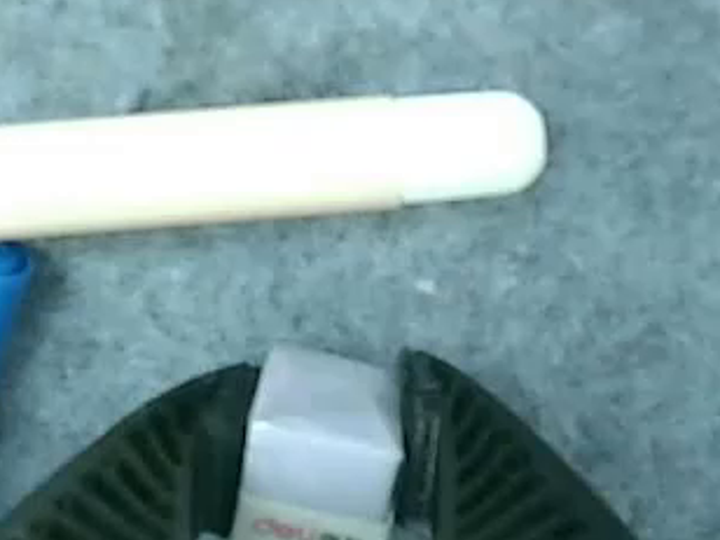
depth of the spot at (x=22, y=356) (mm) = 133
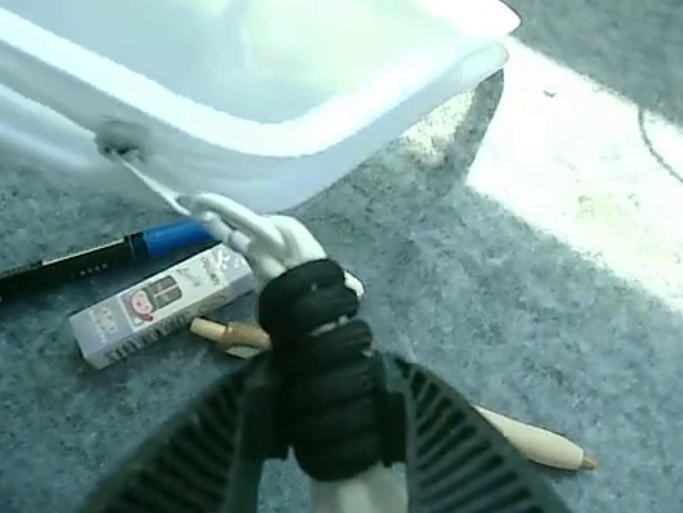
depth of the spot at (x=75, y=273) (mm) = 243
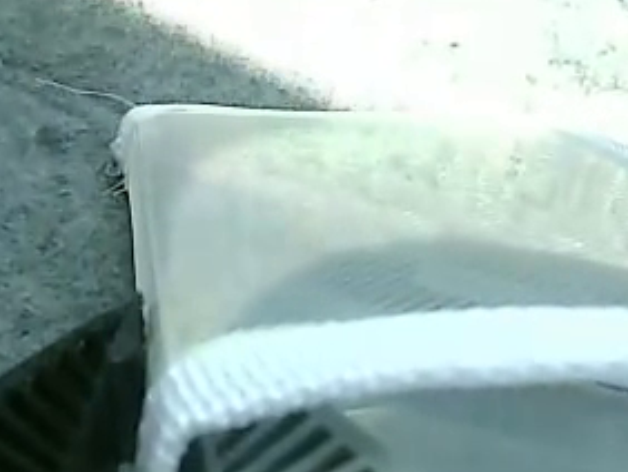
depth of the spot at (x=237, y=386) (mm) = 103
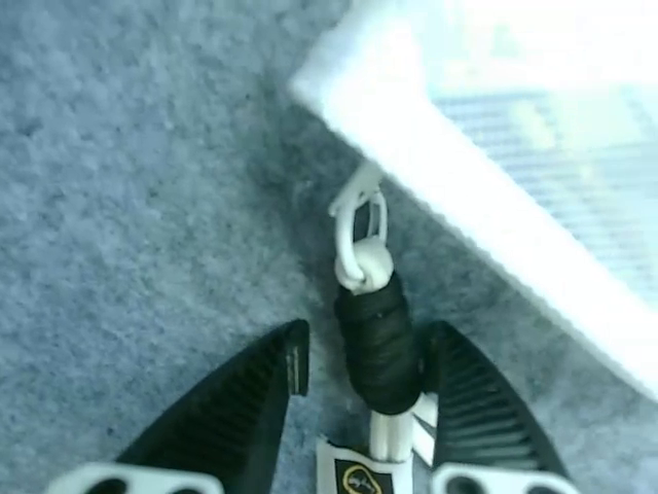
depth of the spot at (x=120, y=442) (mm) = 129
